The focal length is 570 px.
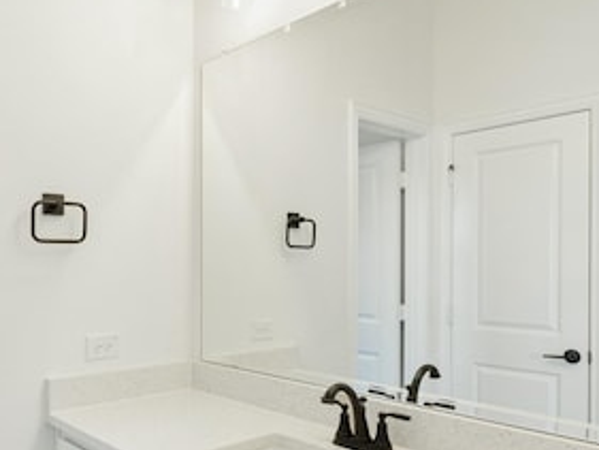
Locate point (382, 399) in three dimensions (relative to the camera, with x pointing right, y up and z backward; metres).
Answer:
(0.20, -0.47, -1.58)

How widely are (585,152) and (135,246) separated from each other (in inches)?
49.9

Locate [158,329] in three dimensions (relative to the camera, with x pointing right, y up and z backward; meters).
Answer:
(-0.51, -0.37, -1.94)

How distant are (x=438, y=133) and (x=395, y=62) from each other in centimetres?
25

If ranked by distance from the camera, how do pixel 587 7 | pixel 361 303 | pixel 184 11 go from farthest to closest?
pixel 184 11 → pixel 361 303 → pixel 587 7

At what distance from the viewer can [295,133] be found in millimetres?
1956

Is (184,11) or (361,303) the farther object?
(184,11)

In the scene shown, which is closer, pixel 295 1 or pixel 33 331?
pixel 33 331

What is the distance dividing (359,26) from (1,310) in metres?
1.33

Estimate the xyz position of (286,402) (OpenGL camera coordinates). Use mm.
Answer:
(-54, -551, -1757)

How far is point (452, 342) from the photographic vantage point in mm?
1556

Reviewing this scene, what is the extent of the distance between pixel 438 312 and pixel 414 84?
0.61 m

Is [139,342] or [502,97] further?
[139,342]

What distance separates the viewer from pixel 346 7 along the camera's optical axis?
1758 millimetres

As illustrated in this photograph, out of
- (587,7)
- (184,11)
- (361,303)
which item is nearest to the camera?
(587,7)

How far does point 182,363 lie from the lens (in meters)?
2.00

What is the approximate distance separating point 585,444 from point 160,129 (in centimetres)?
149

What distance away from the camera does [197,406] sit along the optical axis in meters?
1.79

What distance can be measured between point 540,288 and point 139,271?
1166 mm

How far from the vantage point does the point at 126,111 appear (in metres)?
1.87

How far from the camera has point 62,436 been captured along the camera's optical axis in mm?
1550

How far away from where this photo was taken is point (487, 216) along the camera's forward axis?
1.53m

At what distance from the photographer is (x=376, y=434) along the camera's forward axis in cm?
151
